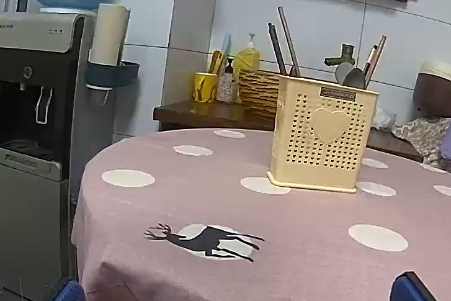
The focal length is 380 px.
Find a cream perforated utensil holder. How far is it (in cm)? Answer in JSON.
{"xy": [321, 120], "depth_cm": 51.3}
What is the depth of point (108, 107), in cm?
114.5
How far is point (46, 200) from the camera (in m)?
0.99
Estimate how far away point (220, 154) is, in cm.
67.2
